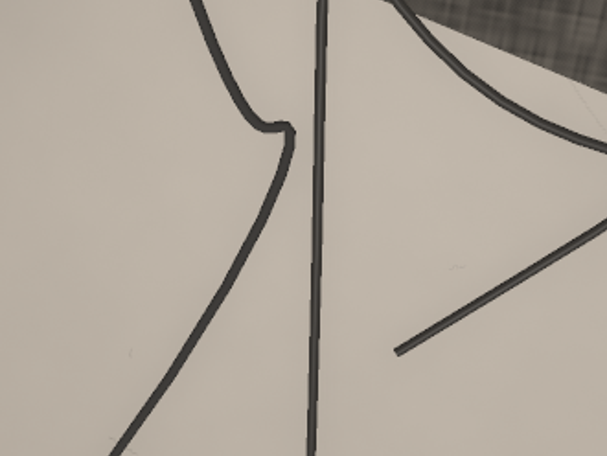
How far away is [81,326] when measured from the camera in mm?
310

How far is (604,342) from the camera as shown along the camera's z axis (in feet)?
0.958

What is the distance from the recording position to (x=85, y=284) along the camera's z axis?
1.001 ft

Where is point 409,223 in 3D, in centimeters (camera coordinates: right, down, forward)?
(3.2, -0.1, 28.7)

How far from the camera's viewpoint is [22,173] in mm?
296

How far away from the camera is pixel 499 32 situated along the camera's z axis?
0.271 m

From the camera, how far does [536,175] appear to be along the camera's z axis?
279mm

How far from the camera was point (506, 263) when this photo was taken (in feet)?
0.944

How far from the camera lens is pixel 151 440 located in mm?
320

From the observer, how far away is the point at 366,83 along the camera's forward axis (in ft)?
0.907
